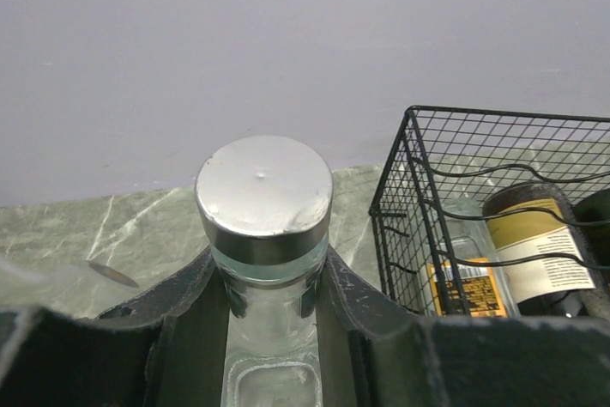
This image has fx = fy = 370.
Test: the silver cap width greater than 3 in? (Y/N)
N
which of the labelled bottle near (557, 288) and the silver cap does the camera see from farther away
the labelled bottle
